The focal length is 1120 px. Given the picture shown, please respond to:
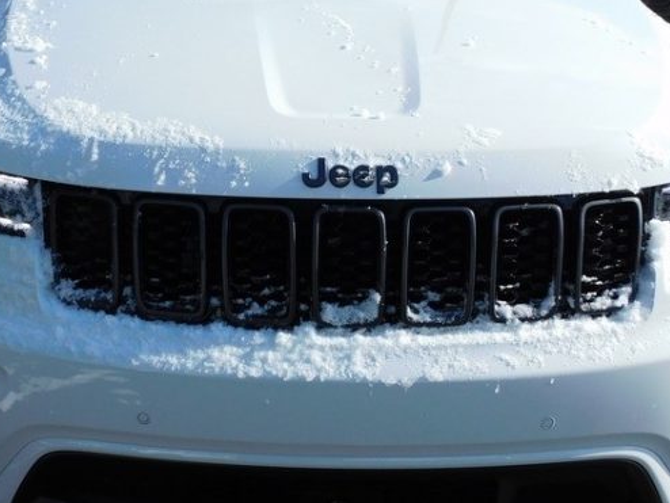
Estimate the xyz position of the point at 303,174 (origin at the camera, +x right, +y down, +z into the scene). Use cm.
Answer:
(-6, -14, 200)

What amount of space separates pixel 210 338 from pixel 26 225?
1.35 ft

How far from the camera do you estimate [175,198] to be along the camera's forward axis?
202 centimetres

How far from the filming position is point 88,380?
1.98m

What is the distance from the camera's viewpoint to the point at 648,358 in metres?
2.06

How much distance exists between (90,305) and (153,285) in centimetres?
12

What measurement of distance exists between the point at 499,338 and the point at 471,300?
3.3 inches

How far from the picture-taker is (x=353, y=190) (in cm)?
200

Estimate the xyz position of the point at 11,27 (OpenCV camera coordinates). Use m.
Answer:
(-0.79, -0.54, 2.64)

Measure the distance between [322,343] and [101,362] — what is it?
395 mm

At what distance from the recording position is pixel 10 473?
208 cm

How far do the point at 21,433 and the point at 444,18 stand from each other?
1.39 metres

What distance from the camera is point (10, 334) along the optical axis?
2.01m

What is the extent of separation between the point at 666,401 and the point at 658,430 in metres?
0.05

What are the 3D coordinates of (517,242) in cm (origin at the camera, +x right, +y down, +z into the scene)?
(34, -2, 209)

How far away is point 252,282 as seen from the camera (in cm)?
206

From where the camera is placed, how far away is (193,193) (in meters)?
2.00

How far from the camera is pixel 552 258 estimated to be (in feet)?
6.86
